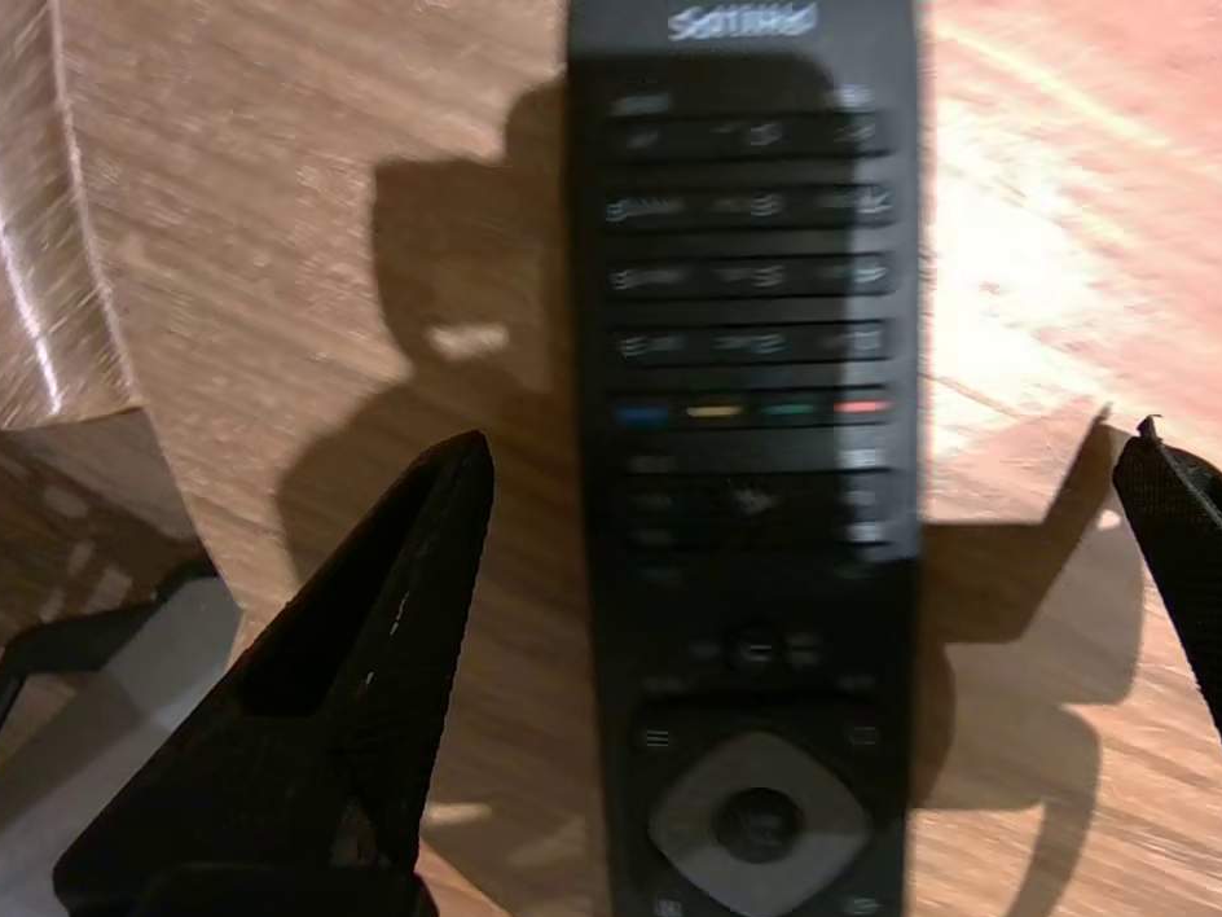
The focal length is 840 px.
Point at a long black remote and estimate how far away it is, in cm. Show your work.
Position in the image: (746, 108)
Edge pixels: (583, 466), (917, 466)
Span in pixels = 917 − 583 = 334 px
Physical span ≈ 4.5 cm
Depth = focal length × physical span ÷ span in pixels = 840 × 4.5 ÷ 334 = 11.3 cm
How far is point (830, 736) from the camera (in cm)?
12.0
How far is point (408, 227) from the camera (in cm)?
12.3
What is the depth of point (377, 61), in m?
0.118
